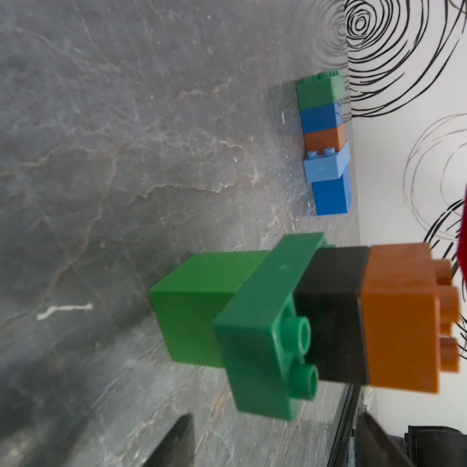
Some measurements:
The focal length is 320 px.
- How far does the camera sit from the blue brick seen at column 321, row 118? Reply in plain English.
- Roughly 284 mm from the viewpoint.
- If I wanted my jaws lined up with the blue brick seen at column 321, row 118, how far would I slide sideways? Reply in plain English.
- It comes to 44 mm right.
- left shift needed to align gripper with the small green brick seen at column 321, row 88? Return a boolean.
- False
- Please report the up or down distance, in the wrist camera image, between the gripper's pointing line and the small green brick seen at column 321, row 88. Reply in plain English.
- Should be 80 mm up.
- What is the remaining forward travel for the fingers to reach the small green brick seen at column 321, row 88? Reply in plain English.
- It's 241 mm.
